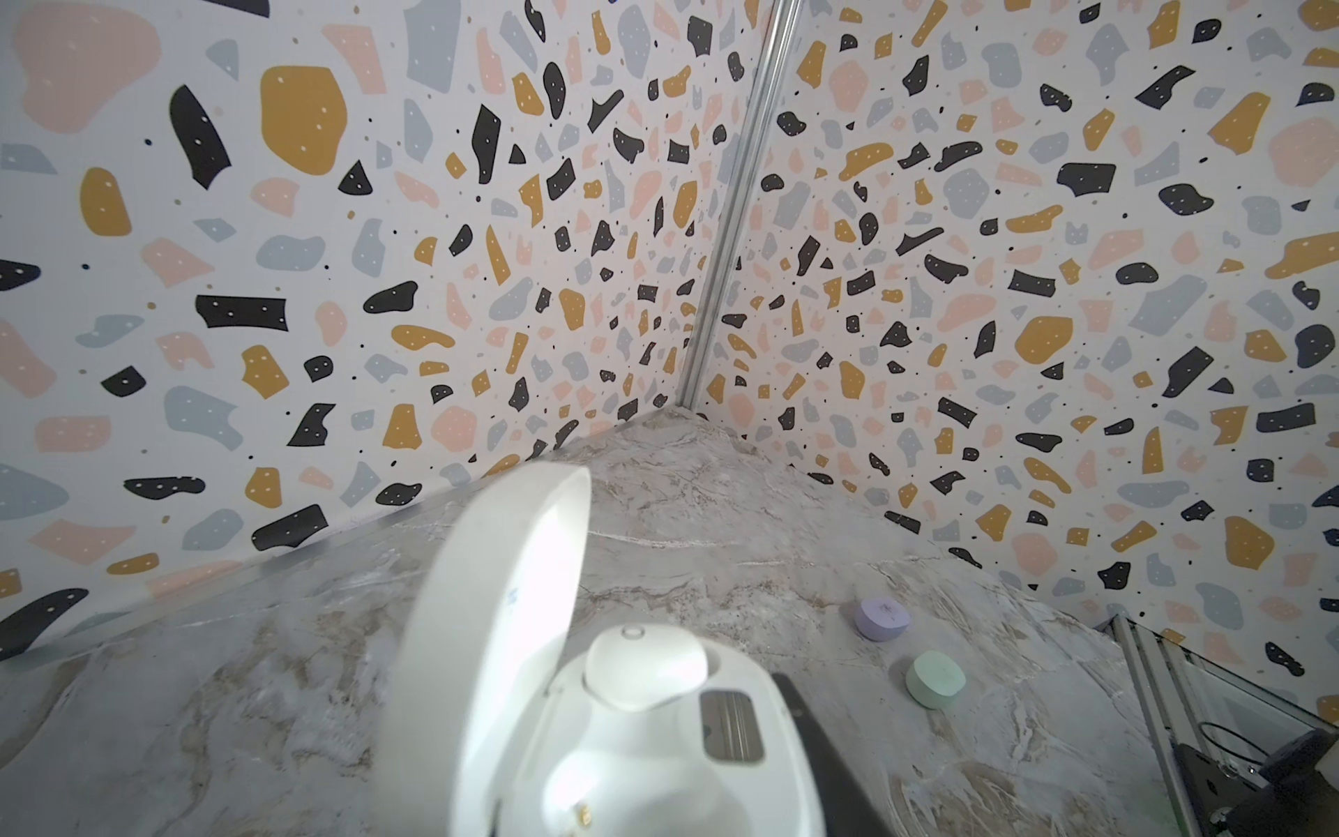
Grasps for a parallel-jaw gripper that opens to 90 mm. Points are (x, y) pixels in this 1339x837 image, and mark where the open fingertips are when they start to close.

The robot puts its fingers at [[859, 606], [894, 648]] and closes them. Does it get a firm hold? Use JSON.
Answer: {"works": true}

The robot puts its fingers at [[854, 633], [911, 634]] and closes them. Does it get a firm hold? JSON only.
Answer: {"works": true}

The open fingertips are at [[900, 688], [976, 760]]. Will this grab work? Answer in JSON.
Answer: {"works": false, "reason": "slips"}

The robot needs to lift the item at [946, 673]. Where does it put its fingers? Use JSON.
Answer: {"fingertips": [[901, 661], [961, 714]]}

